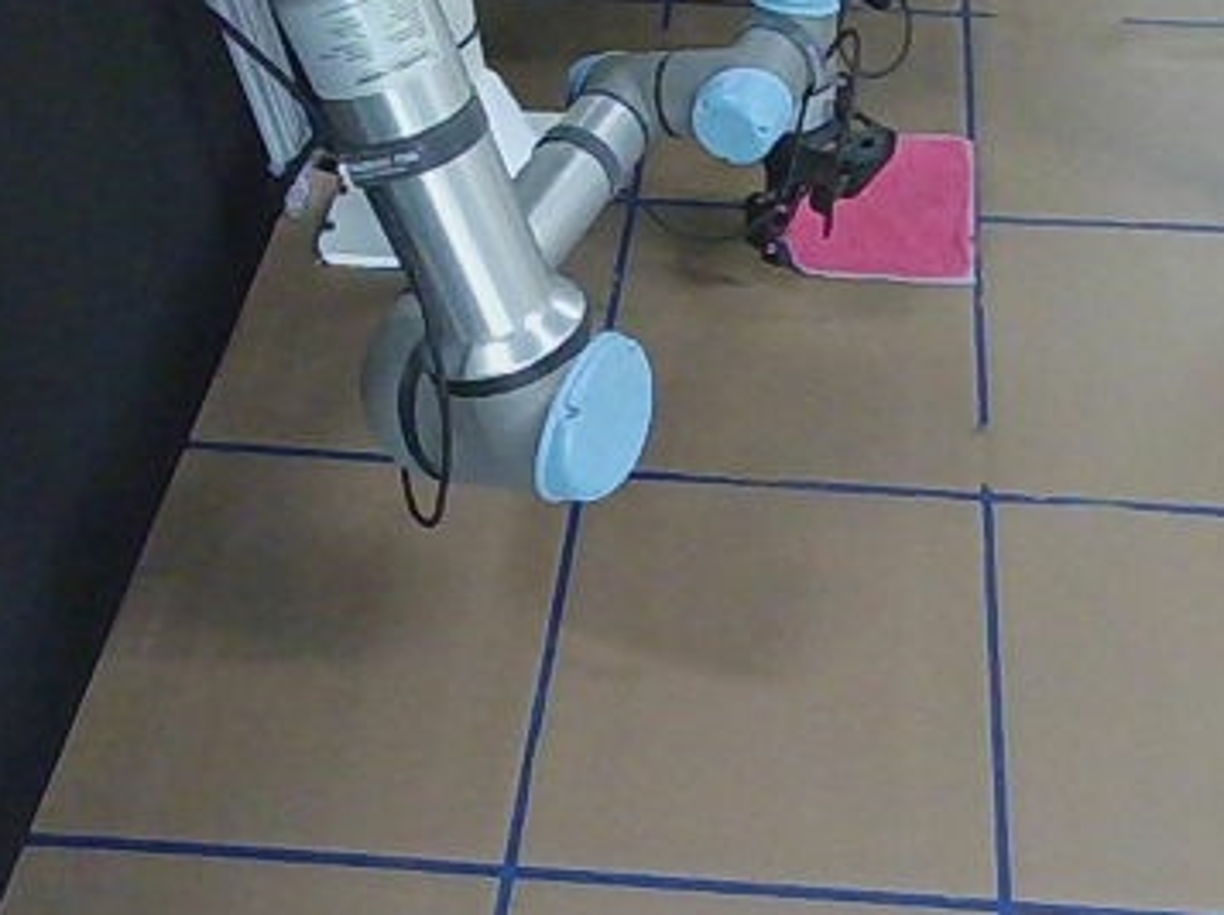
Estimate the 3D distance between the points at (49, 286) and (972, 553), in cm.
89.4
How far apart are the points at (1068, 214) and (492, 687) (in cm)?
85.9
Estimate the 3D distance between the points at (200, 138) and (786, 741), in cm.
97.9
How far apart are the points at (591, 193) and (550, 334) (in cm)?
30.3
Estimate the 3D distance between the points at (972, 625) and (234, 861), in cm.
66.1
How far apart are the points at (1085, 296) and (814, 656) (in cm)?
55.0
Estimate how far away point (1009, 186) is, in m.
1.496
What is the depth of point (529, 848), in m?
1.032
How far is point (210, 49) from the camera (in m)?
1.341
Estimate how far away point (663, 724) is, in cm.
109.4
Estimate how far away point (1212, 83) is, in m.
1.615
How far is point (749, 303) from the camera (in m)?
1.385
